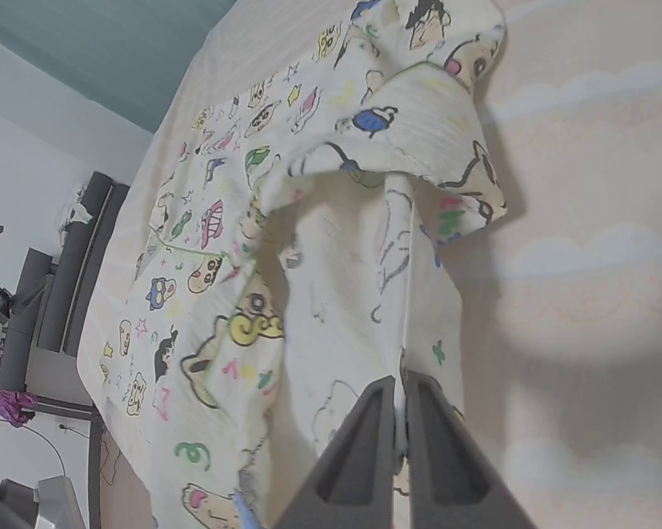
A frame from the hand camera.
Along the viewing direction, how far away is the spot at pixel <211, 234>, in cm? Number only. 32.7
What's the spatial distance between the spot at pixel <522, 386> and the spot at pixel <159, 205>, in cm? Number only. 53.9
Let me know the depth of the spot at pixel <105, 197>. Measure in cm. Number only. 205.2
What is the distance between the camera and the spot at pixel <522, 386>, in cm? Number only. 10.2
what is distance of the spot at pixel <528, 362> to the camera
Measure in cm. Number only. 10.2
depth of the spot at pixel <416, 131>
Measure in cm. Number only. 11.3
